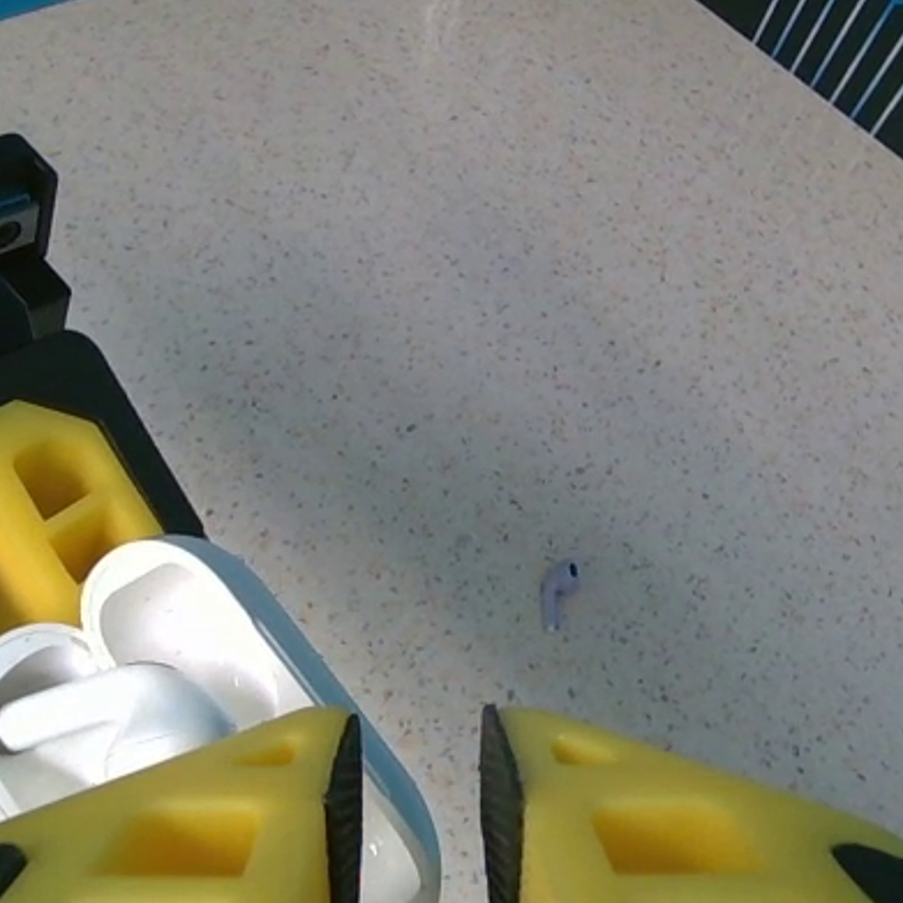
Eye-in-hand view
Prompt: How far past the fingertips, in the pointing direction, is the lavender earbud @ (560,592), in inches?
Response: 10.3in

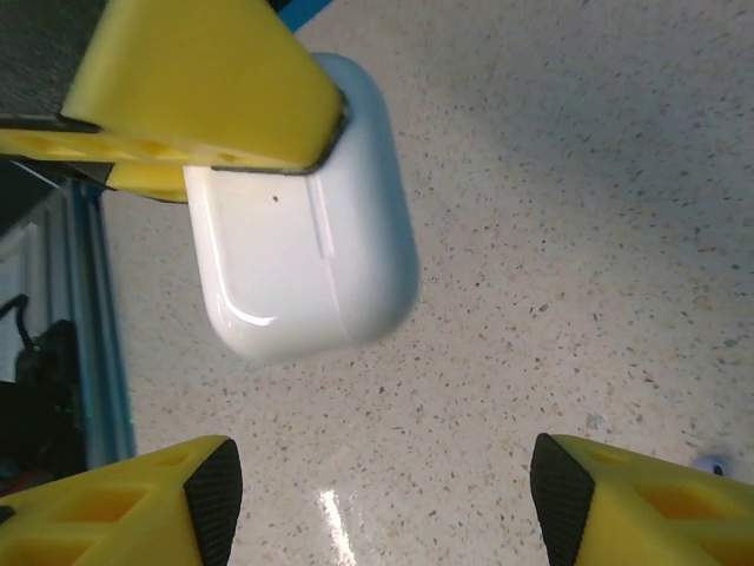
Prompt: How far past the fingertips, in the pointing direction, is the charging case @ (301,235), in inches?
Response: 0.4in

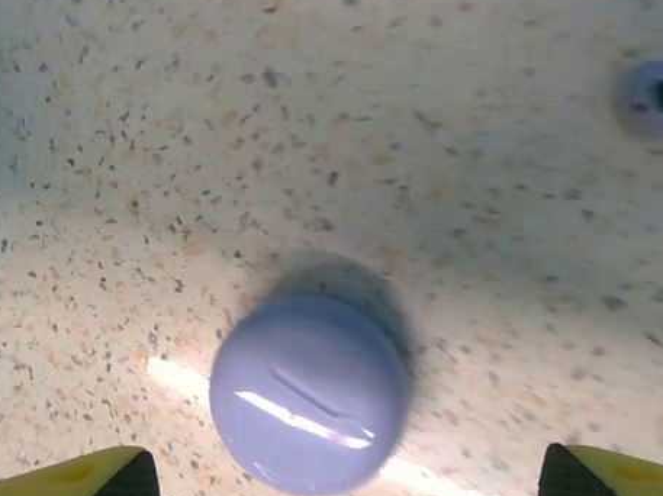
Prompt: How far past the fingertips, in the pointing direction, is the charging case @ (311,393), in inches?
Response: 1.3in

